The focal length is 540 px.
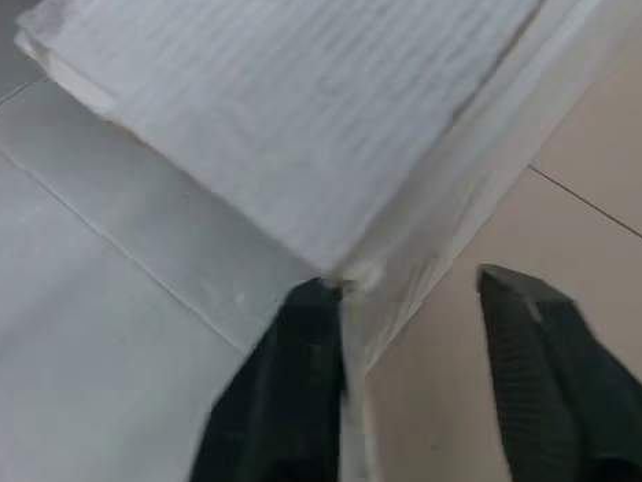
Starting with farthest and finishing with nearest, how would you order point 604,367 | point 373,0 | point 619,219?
point 619,219, point 373,0, point 604,367

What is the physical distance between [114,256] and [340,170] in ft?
0.34

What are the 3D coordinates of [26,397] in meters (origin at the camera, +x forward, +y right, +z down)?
(0.149, -0.077, 0.041)

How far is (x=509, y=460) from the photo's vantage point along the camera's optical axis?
8.2 centimetres

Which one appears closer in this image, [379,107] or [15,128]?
[379,107]

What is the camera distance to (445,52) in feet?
0.27

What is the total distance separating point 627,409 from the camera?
61 millimetres

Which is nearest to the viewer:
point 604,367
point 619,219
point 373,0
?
point 604,367

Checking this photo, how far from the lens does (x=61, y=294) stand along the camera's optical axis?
0.16 m

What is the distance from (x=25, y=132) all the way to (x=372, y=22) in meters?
0.13

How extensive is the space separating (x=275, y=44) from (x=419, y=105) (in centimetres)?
2.5

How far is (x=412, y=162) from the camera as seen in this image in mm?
77

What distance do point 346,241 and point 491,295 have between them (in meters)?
0.02

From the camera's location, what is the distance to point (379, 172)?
3.04 inches

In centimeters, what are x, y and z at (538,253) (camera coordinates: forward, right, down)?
(14.3, 5.9, 0.3)

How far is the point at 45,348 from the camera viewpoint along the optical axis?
151 millimetres

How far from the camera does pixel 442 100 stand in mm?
79

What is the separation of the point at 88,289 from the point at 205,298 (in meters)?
0.03

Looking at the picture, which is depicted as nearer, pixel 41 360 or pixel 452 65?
pixel 452 65

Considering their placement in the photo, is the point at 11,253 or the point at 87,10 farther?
the point at 11,253

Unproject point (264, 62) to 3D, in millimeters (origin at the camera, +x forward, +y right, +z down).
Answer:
(85, -9, -28)

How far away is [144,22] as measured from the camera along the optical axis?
0.295 ft
